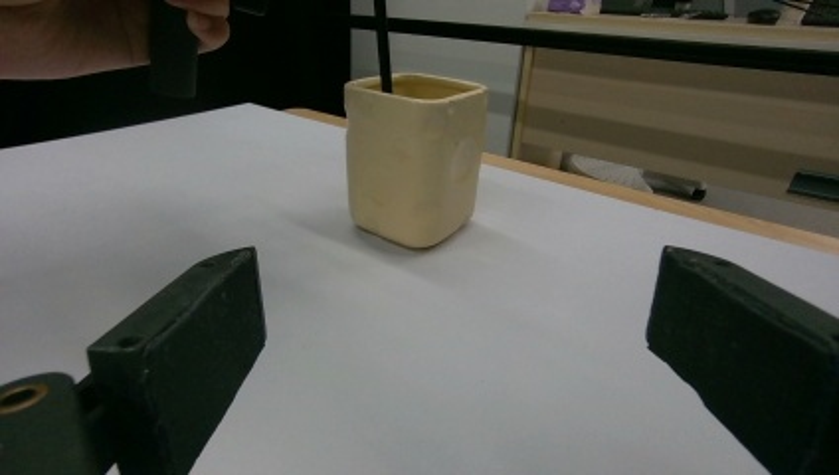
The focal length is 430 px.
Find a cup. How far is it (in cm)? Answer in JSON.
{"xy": [414, 127], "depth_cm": 26.5}
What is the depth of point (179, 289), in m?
0.073
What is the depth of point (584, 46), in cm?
103.9
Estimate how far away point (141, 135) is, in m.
0.528
